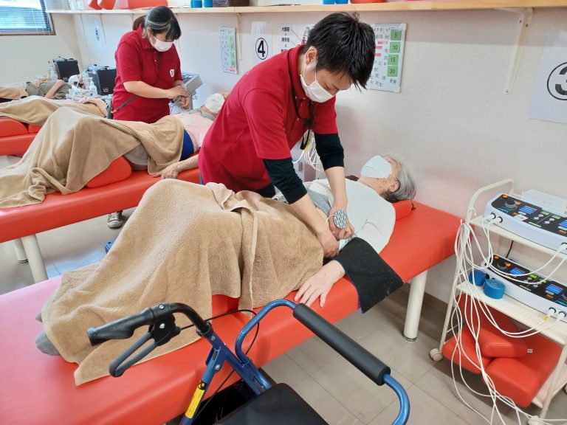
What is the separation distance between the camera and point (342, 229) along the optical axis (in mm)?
1515

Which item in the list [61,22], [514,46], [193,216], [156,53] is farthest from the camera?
[61,22]

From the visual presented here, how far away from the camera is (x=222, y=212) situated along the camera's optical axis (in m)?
1.21

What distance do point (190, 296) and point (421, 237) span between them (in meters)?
1.03

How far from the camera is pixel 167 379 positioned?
1010 mm

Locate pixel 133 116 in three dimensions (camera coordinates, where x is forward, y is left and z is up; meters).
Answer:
(2.64, 0.99, 0.64)

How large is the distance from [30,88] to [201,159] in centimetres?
356

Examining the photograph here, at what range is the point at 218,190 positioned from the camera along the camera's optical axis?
4.64 feet

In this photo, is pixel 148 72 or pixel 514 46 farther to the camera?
pixel 148 72

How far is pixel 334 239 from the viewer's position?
4.80 feet

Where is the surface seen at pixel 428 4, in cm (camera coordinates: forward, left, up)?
(141, -52, 74)

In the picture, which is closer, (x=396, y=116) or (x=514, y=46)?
(x=514, y=46)

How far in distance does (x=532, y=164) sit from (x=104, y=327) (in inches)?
62.3

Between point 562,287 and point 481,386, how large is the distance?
52cm

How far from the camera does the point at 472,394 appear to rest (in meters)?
1.60

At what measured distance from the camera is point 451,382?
5.40 feet

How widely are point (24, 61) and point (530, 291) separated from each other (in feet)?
20.2

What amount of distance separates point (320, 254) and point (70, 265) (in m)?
1.74

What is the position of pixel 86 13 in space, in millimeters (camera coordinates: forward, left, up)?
(4594, 2280, 2297)

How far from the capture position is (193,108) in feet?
10.9

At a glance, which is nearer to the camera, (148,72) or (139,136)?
(139,136)

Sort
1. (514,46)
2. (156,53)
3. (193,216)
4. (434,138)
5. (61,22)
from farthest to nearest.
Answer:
(61,22) > (156,53) > (434,138) > (514,46) > (193,216)

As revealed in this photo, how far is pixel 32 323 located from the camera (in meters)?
1.18
